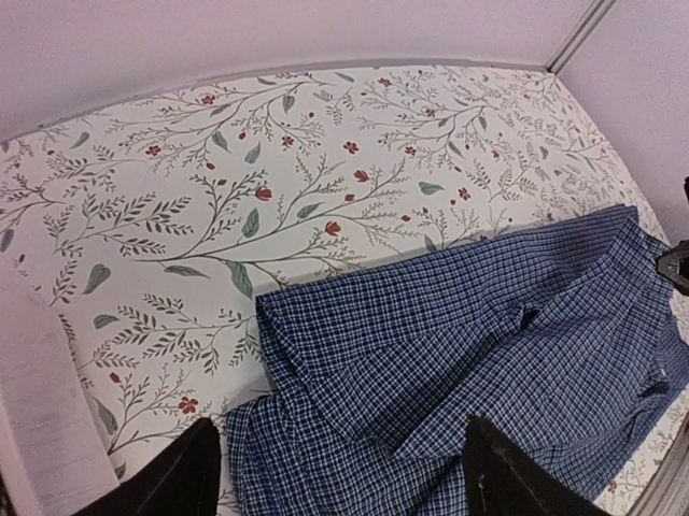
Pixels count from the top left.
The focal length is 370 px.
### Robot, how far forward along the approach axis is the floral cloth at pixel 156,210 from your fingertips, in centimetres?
Around 23.2 cm to go.

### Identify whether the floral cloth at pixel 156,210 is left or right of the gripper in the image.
Left, that's it.

